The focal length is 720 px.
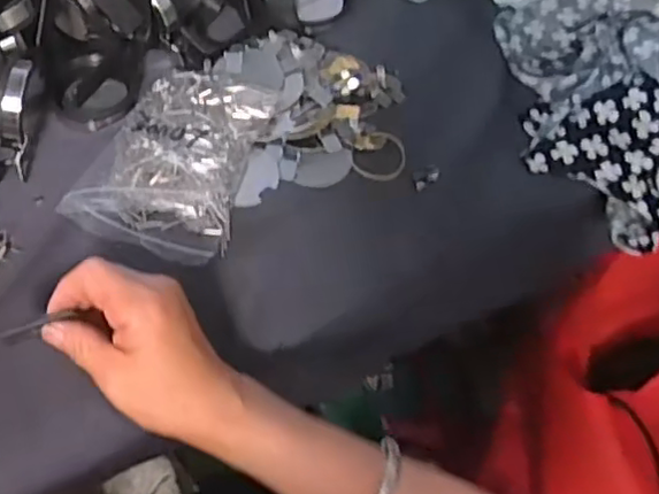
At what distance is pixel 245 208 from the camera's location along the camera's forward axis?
0.52m

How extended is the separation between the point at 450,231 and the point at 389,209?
1.97 inches

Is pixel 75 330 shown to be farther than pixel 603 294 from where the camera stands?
No

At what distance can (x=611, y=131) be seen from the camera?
537 mm

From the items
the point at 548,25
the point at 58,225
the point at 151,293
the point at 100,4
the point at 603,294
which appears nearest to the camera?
the point at 151,293

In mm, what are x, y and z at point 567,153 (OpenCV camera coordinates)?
(167, -72, 561)

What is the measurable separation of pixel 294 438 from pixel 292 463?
0.041 ft

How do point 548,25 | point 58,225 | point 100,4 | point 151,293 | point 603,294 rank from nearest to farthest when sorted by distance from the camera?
point 151,293
point 58,225
point 100,4
point 548,25
point 603,294

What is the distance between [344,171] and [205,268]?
136 mm

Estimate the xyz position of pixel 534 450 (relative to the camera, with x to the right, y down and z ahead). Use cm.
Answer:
(19.5, 19.8, 81.9)

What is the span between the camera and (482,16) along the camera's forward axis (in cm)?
66.0

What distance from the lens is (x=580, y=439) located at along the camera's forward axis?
701 millimetres

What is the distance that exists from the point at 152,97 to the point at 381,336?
0.25 meters

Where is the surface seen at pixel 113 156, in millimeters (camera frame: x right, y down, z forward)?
(-164, -68, 523)

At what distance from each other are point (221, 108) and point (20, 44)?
0.17 m

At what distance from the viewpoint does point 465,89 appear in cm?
61.4

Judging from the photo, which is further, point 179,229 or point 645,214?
point 645,214

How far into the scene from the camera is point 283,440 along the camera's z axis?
1.329ft

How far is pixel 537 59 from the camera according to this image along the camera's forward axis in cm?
62.4

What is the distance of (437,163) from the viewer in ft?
1.85

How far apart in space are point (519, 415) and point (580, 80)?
0.38m

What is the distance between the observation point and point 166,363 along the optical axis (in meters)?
0.39

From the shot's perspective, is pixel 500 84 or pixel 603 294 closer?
pixel 500 84
